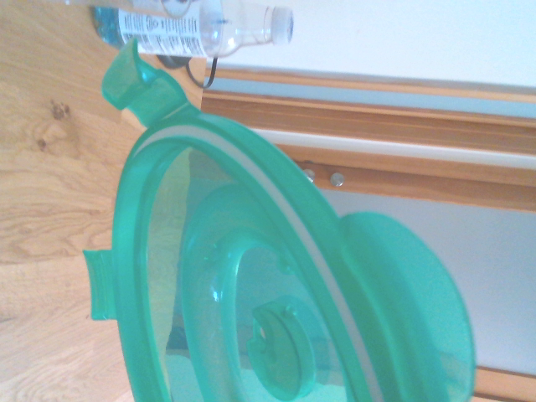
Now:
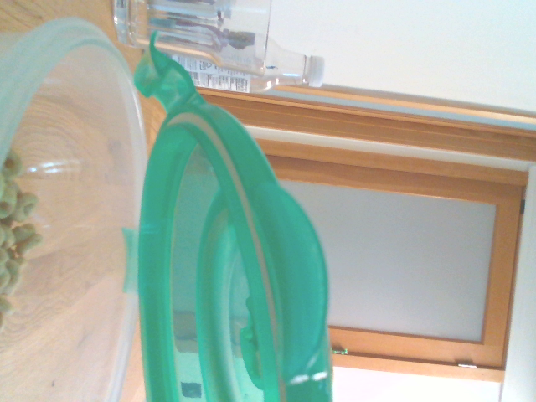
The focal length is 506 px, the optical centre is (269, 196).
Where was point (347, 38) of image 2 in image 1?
[398, 16]
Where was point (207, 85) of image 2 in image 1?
[161, 49]
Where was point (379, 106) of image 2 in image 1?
[487, 109]
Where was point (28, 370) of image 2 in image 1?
out of view
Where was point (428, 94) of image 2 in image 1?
[514, 81]
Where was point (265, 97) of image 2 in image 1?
[358, 104]
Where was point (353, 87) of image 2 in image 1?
[421, 77]
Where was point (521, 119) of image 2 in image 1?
out of view
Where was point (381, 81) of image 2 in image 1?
[453, 68]
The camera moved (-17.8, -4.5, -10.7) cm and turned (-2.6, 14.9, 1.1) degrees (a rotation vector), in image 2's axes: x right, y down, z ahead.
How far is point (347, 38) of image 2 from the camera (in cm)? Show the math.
Match in image 1: (398, 16)
Lens distortion: small
With the camera's turn undone = (398, 16) rotated by (2.6, -14.9, -1.1) degrees = (261, -6)
Parallax in x = 261 - 347 = -86 px
Pixels from centre = 261 - 269 = -8 px
Depth = (focal length × move right - pixels from centre × move ahead) / parallax = (506 × (-17.8) - (-8) × (-10.7)) / (-86) = (-9006.8 - 85.6) / (-86) = -9092.4 / (-86) = 105.7 cm
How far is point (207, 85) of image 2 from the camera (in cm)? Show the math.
Match in image 1: (161, 49)
Lens distortion: small
With the camera's turn undone = (161, 49) rotated by (2.6, -14.9, -1.1) degrees = (5, 11)
Parallax in x = 5 - 207 = -202 px
Pixels from centre = 5 - 269 = -264 px
Depth = (focal length × move right - pixels from centre × move ahead) / parallax = (506 × (-17.8) - (-264) × (-10.7)) / (-202) = (-9006.8 - 2824.8) / (-202) = -11831.6 / (-202) = 58.6 cm
